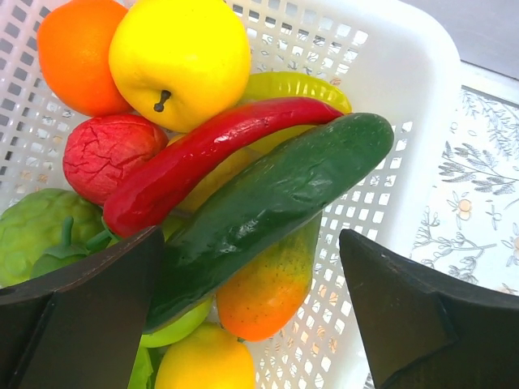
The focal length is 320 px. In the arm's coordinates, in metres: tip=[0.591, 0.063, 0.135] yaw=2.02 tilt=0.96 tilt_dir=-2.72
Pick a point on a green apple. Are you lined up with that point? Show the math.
Green apple: at (186, 324)
Going straight down, the gripper lands at: (250, 235)
Gap right in the image ≈ -0.036 m
Gap up in the image ≈ -0.056 m
Image right, in the arm's axes = (cos(yaw), sin(yaw)) = (cos(2.02), sin(2.02)) = (-0.434, 0.901)
Image up, in the arm's axes = (-sin(yaw), cos(yaw)) = (-0.901, -0.434)
Move = gap right · image right + gap up · image up = -0.036 · (-0.434, 0.901) + (-0.056) · (-0.901, -0.434) = (0.066, -0.008) m
Target = tip + move = (0.591, 0.063) + (0.066, -0.008) = (0.657, 0.055) m
Distance to move = √(0.066² + (-0.008)²) = 0.066 m
Lined up (within 0.02 m)? 0.066 ≥ 0.02, so no
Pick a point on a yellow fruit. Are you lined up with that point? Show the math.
Yellow fruit: at (179, 58)
Going straight down, the gripper lands at: (250, 235)
Gap right in the image ≈ -0.035 m
Gap up in the image ≈ 0.086 m
Image right, in the arm's axes = (cos(yaw), sin(yaw)) = (cos(2.02), sin(2.02)) = (-0.434, 0.901)
Image up, in the arm's axes = (-sin(yaw), cos(yaw)) = (-0.901, -0.434)
Move = gap right · image right + gap up · image up = -0.035 · (-0.434, 0.901) + 0.086 · (-0.901, -0.434) = (-0.062, -0.069) m
Target = tip + move = (0.591, 0.063) + (-0.062, -0.069) = (0.529, -0.006) m
Distance to move = √((-0.062)² + (-0.069)²) = 0.093 m
Lined up (within 0.02 m)? 0.093 ≥ 0.02, so no
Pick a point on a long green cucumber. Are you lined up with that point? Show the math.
Long green cucumber: at (276, 194)
Going straight down, the gripper lands at: (250, 235)
Gap right in the image ≈ 0.012 m
Gap up in the image ≈ 0.019 m
Image right, in the arm's axes = (cos(yaw), sin(yaw)) = (cos(2.02), sin(2.02)) = (-0.434, 0.901)
Image up, in the arm's axes = (-sin(yaw), cos(yaw)) = (-0.901, -0.434)
Move = gap right · image right + gap up · image up = 0.012 · (-0.434, 0.901) + 0.019 · (-0.901, -0.434) = (-0.022, 0.003) m
Target = tip + move = (0.591, 0.063) + (-0.022, 0.003) = (0.569, 0.066) m
Distance to move = √((-0.022)² + 0.003²) = 0.022 m
Lined up (within 0.02 m)? 0.022 ≥ 0.02, so no
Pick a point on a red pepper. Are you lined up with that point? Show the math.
Red pepper: at (157, 185)
Going straight down, the gripper lands at: (250, 235)
Gap right in the image ≈ -0.046 m
Gap up in the image ≈ 0.023 m
Image right, in the arm's axes = (cos(yaw), sin(yaw)) = (cos(2.02), sin(2.02)) = (-0.434, 0.901)
Image up, in the arm's axes = (-sin(yaw), cos(yaw)) = (-0.901, -0.434)
Move = gap right · image right + gap up · image up = -0.046 · (-0.434, 0.901) + 0.023 · (-0.901, -0.434) = (-0.001, -0.051) m
Target = tip + move = (0.591, 0.063) + (-0.001, -0.051) = (0.590, 0.012) m
Distance to move = √((-0.001)² + (-0.051)²) = 0.051 m
Lined up (within 0.02 m)? 0.051 ≥ 0.02, so no
